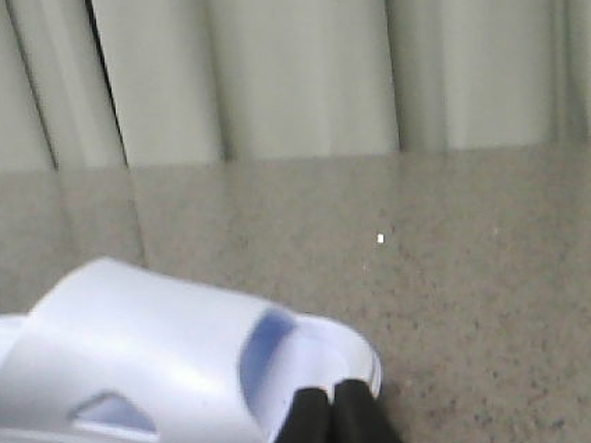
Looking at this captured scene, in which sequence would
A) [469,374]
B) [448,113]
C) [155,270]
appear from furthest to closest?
1. [448,113]
2. [155,270]
3. [469,374]

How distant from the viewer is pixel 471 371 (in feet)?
0.93

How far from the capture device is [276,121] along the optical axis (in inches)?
25.47

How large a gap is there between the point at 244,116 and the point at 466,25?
0.710 ft

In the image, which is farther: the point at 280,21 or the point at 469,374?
the point at 280,21

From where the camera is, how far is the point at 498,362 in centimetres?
28.8

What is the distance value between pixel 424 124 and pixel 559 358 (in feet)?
1.19

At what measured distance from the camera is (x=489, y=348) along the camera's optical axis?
299 millimetres

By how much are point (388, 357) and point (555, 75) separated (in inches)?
14.75

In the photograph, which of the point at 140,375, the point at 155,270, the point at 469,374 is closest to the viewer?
the point at 140,375

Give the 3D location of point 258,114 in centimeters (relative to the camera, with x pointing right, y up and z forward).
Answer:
(-3.4, 10.0, 64.8)

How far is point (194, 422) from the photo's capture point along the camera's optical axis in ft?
0.74

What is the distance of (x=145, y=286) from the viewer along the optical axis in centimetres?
27.4

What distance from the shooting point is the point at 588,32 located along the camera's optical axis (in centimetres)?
55.8

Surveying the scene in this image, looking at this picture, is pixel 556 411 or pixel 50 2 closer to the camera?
pixel 556 411

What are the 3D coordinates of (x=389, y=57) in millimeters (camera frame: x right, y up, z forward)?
(82, 142, 597)

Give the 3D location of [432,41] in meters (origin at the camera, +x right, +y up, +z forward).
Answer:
(0.118, 0.155, 0.590)

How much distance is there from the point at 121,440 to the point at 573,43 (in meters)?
0.50

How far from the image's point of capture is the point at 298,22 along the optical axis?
1.993 ft

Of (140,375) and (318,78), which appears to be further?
(318,78)

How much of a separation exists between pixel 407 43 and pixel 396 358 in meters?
0.37

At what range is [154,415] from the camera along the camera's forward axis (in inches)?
9.00

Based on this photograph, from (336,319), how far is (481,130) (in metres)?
0.32
